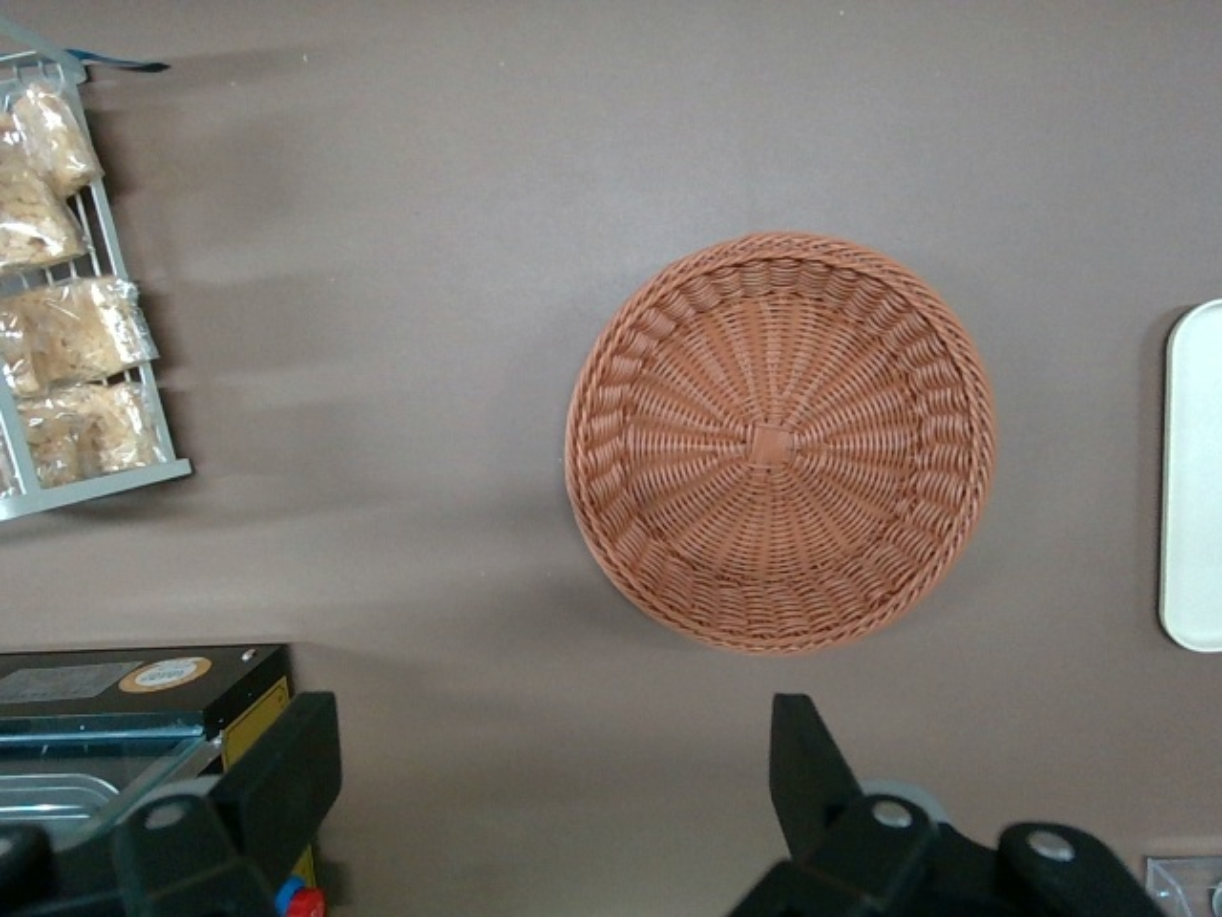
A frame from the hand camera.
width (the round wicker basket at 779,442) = 0.29 meters
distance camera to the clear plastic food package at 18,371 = 0.52 meters
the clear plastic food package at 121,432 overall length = 0.06 meters
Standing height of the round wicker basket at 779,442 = 0.06 meters
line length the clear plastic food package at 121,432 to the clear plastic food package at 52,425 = 0.04 meters
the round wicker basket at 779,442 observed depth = 0.55 meters
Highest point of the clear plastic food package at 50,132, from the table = 0.05 meters
